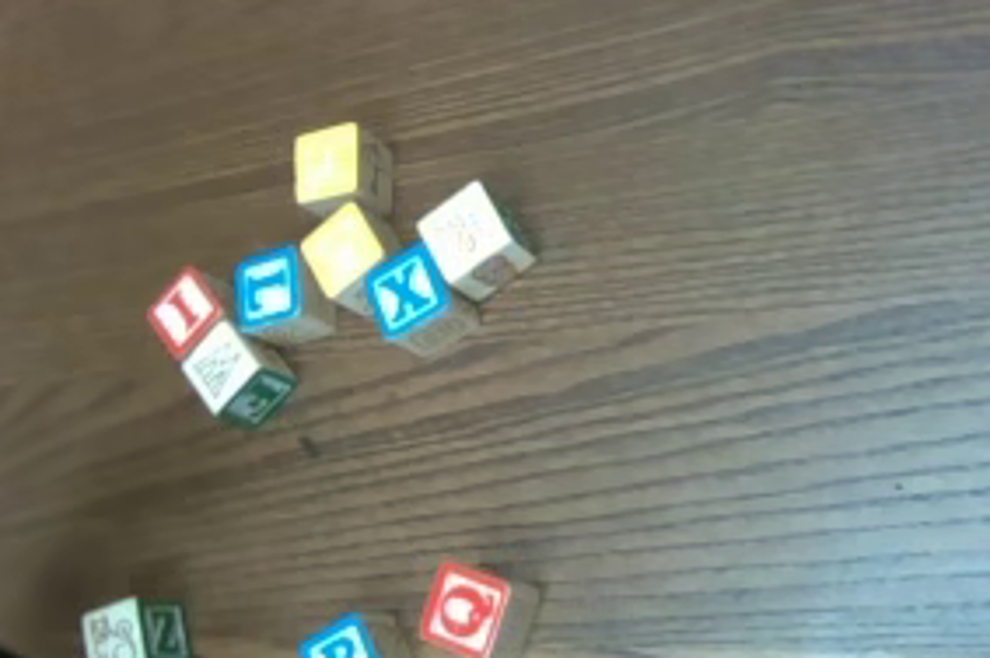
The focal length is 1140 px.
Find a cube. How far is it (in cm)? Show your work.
Position in the image: (348, 169)
Opposite edges: (295, 169), (393, 169)
Size in pixels = 393 - 295 = 98 px
Real size ≈ 4.0 cm
Depth = focal length · real size / size in pixels = 1140 · 4.0 / 98 = 46.5 cm
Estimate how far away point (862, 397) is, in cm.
39.2
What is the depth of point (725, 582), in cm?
40.3
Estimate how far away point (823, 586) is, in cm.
38.9
